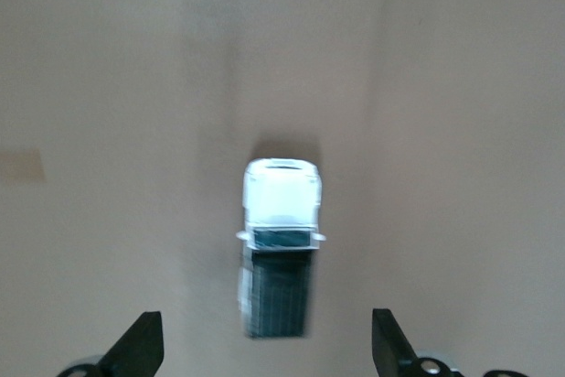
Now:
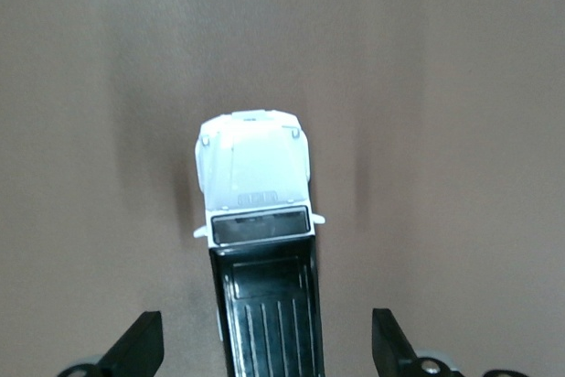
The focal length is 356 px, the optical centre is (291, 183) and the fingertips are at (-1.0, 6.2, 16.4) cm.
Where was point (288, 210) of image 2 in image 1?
[300, 229]
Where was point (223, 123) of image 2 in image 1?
[266, 166]
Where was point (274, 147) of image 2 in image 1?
[297, 188]
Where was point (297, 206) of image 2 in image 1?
[306, 227]
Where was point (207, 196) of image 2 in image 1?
[251, 213]
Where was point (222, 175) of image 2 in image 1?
[262, 201]
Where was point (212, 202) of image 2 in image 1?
[253, 218]
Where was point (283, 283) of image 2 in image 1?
[292, 275]
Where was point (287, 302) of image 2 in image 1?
[292, 287]
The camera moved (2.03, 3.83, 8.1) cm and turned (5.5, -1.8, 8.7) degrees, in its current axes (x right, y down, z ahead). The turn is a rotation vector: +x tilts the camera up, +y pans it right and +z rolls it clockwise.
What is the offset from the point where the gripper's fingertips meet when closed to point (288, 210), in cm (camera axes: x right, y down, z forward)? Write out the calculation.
In image 1: (300, 229)
Lens distortion: small
Without the rotation = (300, 229) rotated by (-5.5, 1.8, -8.7) degrees = (321, 261)
Disparity in y = 261 − 210 = 51 px
Pixels from centre = 261 − 183 = 78 px
Depth = (focal length × move down − pixels from centre × move ahead) ÷ disparity = (356 × 3.83 − 78 × 8.1) ÷ 51 = (1363.48 − 631.8) ÷ 51 = 731.68 ÷ 51 = 14.3 cm
Right of the camera = (x − centre x) × depth ÷ focal length = (288 − 291) × 14.3 ÷ 356 = -0.1 cm
Down from the camera = (y − centre y) × depth ÷ focal length = (210 − 183) × 14.3 ÷ 356 = 1.1 cm
Offset = (right, down, depth) − fingertips = (-0.1, 1.1, 14.3) − (-1.0, 6.2, 16.4) = (0.9, -5.1, -2.1) cm
Is that point where the fingertips would close? no
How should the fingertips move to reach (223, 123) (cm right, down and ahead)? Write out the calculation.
In image 1: (266, 166)
Lens distortion: small
Without the rotation = (266, 166) rotated by (-5.5, 1.8, -8.7) degrees = (277, 203)
Disparity in y = 203 − 123 = 80 px
Pixels from centre = 203 − 183 = 20 px
Depth = (focal length × move down − pixels from centre × move ahead) ÷ disparity = (356 × 3.83 − 20 × 8.1) ÷ 80 = (1363.48 − 162) ÷ 80 = 1201.48 ÷ 80 = 15.0 cm
Right of the camera = (x − centre x) × depth ÷ focal length = (223 − 291) × 15.0 ÷ 356 = -2.9 cm
Down from the camera = (y − centre y) × depth ÷ focal length = (123 − 183) × 15.0 ÷ 356 = -2.5 cm
Offset = (right, down, depth) − fingertips = (-2.9, -2.5, 15.0) − (-1.0, 6.2, 16.4) = (-1.9, -8.7, -1.4) cm
Is that point where the fingertips would close? no
